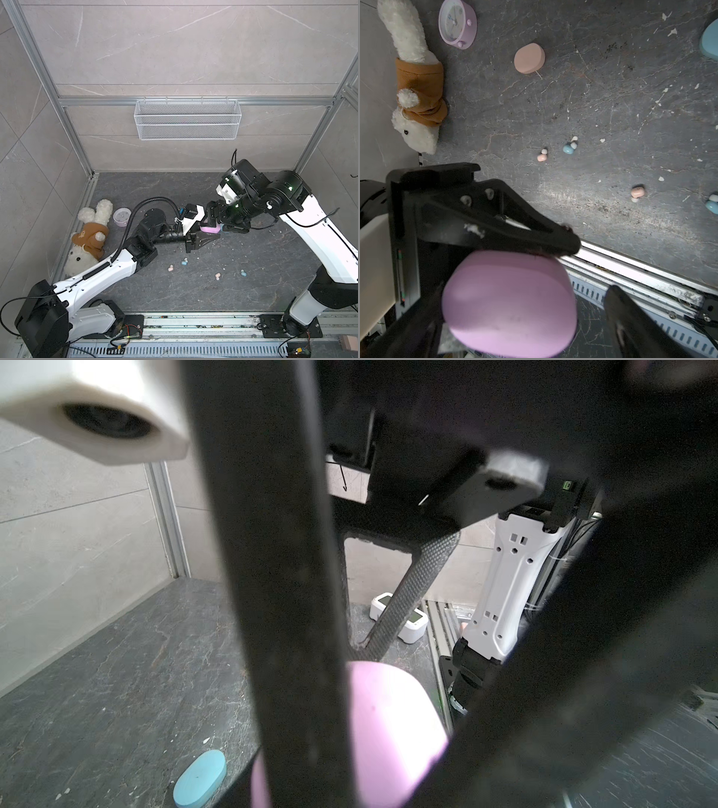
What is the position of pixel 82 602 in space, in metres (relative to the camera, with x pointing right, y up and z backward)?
(-0.575, -0.060, -0.520)

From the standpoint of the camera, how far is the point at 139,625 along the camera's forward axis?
1.789 feet

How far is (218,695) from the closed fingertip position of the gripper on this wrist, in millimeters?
434

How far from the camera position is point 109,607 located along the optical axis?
571mm

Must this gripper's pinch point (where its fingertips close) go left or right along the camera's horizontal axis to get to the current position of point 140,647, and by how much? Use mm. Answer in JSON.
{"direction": "left", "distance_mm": 432}

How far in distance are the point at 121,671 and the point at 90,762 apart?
15.2 centimetres

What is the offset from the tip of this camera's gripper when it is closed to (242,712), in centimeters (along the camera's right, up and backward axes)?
(-18.8, -16.3, -31.1)

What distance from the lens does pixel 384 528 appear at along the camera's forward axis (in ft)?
0.366

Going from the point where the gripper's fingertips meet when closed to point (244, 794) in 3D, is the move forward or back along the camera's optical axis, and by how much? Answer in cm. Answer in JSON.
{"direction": "back", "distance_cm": 3.4}

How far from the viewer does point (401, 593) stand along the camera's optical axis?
0.370ft

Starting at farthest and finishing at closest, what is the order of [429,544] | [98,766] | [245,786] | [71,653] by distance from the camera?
[71,653], [98,766], [429,544], [245,786]

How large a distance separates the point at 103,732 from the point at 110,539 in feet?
1.297

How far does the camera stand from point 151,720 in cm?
38.1

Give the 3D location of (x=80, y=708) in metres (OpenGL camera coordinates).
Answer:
(-0.431, -0.198, -0.386)

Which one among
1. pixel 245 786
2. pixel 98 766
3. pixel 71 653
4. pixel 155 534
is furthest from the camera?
pixel 155 534

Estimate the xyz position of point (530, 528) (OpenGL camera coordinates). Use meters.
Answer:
(0.191, 0.046, -0.278)

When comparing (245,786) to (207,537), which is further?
(207,537)

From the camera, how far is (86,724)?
1.208 feet

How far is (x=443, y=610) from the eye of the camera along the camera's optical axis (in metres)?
0.714

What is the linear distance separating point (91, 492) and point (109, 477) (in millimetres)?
49

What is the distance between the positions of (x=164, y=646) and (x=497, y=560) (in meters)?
0.617

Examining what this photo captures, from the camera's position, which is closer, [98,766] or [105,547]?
[98,766]

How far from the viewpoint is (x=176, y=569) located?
2.446ft

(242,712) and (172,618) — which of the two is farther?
(172,618)

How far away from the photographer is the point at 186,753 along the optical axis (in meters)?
0.349

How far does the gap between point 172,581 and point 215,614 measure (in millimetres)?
214

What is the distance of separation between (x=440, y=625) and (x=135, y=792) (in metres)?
0.611
